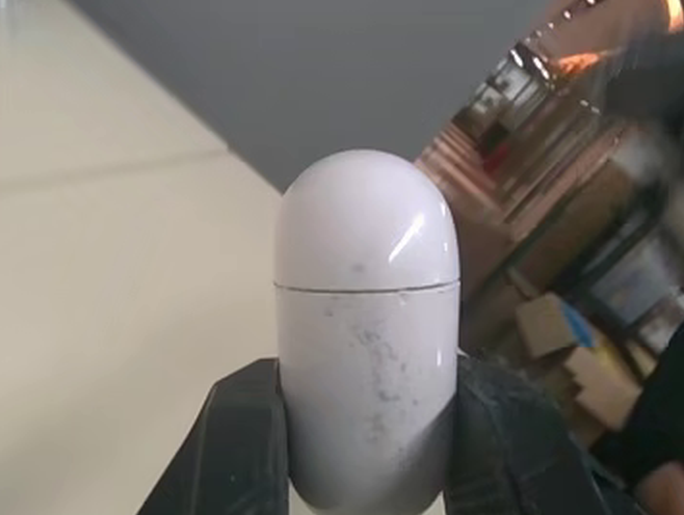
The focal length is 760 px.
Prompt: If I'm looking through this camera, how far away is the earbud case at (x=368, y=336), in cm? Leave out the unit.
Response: 7.8

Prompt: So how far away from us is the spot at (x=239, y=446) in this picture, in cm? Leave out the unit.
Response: 7.1

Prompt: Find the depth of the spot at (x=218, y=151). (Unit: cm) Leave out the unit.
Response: 55.8

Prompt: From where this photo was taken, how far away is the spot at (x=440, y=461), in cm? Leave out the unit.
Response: 8.1

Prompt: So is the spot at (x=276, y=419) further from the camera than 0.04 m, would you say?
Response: yes

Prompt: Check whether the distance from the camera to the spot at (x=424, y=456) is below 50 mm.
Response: no

